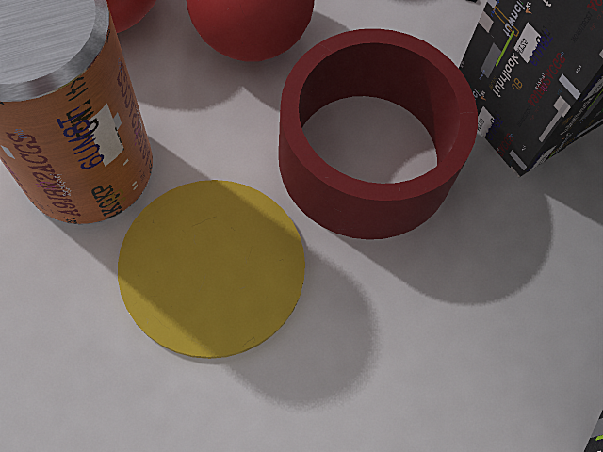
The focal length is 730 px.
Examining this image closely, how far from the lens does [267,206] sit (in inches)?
14.45

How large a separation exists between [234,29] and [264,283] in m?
0.126

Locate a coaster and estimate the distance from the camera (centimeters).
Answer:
[211, 268], 35.3 centimeters

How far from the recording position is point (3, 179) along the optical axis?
1.214 feet

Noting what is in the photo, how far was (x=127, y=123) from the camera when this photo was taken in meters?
0.313

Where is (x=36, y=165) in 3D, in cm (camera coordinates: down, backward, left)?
(-2.5, -29.9, 10.9)

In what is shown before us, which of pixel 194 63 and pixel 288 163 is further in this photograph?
pixel 194 63

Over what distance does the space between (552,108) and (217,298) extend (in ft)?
0.585

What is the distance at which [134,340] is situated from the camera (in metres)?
0.342

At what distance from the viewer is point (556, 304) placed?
35.9cm

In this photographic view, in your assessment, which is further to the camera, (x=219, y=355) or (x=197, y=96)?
(x=197, y=96)

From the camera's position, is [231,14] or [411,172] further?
[411,172]

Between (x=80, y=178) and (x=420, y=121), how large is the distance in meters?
0.183

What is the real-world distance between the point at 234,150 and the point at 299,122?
5.9cm

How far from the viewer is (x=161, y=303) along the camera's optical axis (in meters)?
0.345

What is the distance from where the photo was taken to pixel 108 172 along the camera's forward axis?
32.3 centimetres

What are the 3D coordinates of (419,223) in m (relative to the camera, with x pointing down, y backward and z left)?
(-0.001, -0.368, -0.060)

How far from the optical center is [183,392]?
334 mm
